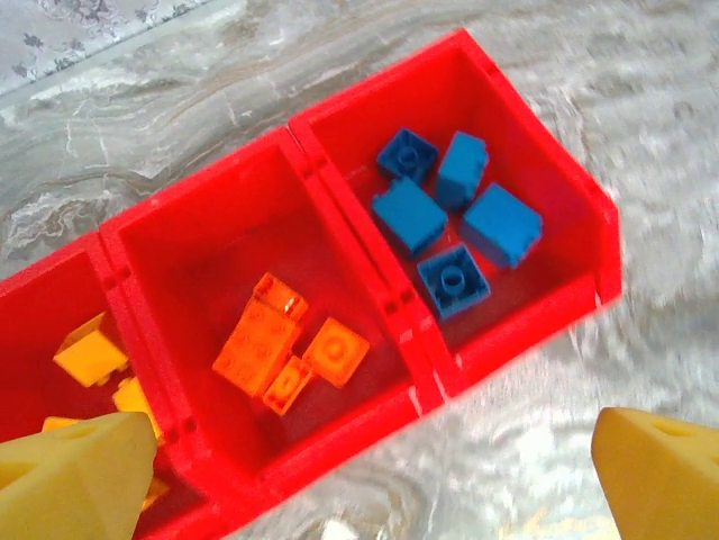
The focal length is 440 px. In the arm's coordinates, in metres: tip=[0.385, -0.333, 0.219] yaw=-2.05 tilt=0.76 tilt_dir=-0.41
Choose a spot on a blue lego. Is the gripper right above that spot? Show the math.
Blue lego: pixel (500, 225)
Where the gripper would land: (390, 423)
Gap right in the picture: about 0.069 m
Gap up in the picture: about 0.115 m
Picture right, in the arm's axes = (cos(yaw), sin(yaw)) = (cos(-2.05), sin(-2.05)) = (-0.461, -0.887)
Picture up, in the arm's axes = (-sin(yaw), cos(yaw)) = (0.887, -0.461)
Move = gap right * picture right + gap up * picture up = 0.069 * (-0.461, -0.887) + 0.115 * (0.887, -0.461) = (0.070, -0.114) m
Goal = tip + move = (0.385, -0.333) + (0.070, -0.114) = (0.455, -0.447) m
Length of the move = sqrt(0.070^2 + (-0.114)^2) = 0.134 m
Lined up (within 0.02 m)? 0.134 >= 0.02, so no
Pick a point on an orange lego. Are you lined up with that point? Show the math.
Orange lego: pixel (335, 353)
Where the gripper would land: (390, 423)
Gap right in the picture: about -0.034 m
Gap up in the picture: about 0.041 m
Picture right, in the arm's axes = (cos(yaw), sin(yaw)) = (cos(-2.05), sin(-2.05)) = (-0.461, -0.887)
Picture up, in the arm's axes = (-sin(yaw), cos(yaw)) = (0.887, -0.461)
Move = gap right * picture right + gap up * picture up = -0.034 * (-0.461, -0.887) + 0.041 * (0.887, -0.461) = (0.052, 0.011) m
Goal = tip + move = (0.385, -0.333) + (0.052, 0.011) = (0.437, -0.322) m
Length of the move = sqrt(0.052^2 + 0.011^2) = 0.053 m
Lined up (within 0.02 m)? 0.053 >= 0.02, so no
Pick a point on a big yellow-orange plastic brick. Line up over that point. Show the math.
Big yellow-orange plastic brick: pixel (91, 353)
Where the gripper would land: (390, 423)
Gap right in the picture: about -0.189 m
Gap up in the picture: about 0.040 m
Picture right, in the arm's axes = (cos(yaw), sin(yaw)) = (cos(-2.05), sin(-2.05)) = (-0.461, -0.887)
Picture up, in the arm's axes = (-sin(yaw), cos(yaw)) = (0.887, -0.461)
Move = gap right * picture right + gap up * picture up = -0.189 * (-0.461, -0.887) + 0.040 * (0.887, -0.461) = (0.123, 0.149) m
Goal = tip + move = (0.385, -0.333) + (0.123, 0.149) = (0.508, -0.184) m
Length of the move = sqrt(0.123^2 + 0.149^2) = 0.193 m
Lined up before moving (within 0.02 m)? 0.193 >= 0.02, so no
